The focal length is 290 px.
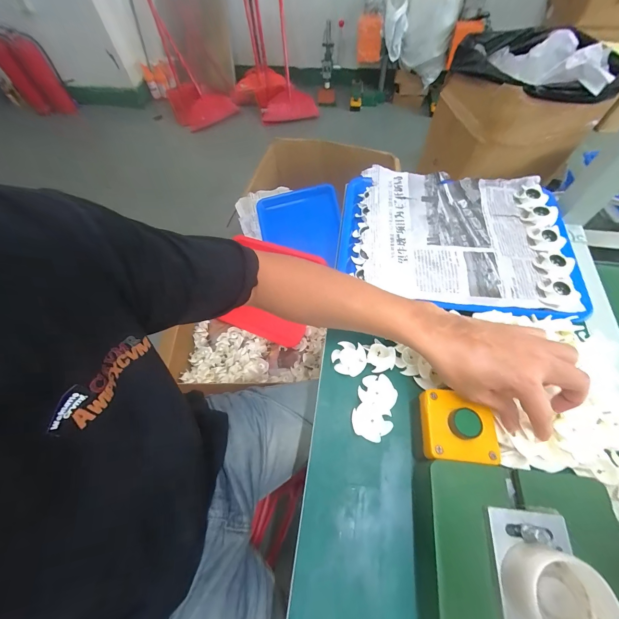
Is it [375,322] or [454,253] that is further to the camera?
[454,253]

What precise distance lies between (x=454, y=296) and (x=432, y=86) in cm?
216.0

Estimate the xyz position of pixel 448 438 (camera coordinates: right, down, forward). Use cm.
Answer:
(13.7, 12.7, 29.0)

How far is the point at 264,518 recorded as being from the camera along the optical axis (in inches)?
23.72

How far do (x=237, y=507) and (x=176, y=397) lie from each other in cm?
24.1

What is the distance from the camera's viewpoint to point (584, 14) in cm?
148.2

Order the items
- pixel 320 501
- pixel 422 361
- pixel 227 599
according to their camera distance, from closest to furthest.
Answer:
1. pixel 320 501
2. pixel 422 361
3. pixel 227 599

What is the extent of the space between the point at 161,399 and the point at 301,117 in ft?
7.40

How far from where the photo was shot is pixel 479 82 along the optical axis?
1.08m

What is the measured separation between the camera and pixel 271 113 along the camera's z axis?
2034 mm

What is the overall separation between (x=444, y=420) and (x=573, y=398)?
112mm

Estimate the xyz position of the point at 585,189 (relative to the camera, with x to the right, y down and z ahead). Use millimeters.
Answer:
(408, -178, 435)

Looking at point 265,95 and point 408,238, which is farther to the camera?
point 265,95

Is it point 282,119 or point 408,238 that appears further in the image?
point 282,119

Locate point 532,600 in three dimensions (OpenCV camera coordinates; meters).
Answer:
(0.156, 0.205, 0.207)

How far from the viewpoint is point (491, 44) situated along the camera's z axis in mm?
1139

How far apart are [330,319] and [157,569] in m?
0.34

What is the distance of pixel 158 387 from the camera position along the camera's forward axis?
0.31m

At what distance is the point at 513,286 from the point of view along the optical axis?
40.6 centimetres

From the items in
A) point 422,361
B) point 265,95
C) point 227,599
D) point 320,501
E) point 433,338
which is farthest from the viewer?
point 265,95

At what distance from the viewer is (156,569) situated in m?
0.33

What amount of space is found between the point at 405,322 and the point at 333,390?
146 mm

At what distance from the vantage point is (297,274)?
324mm
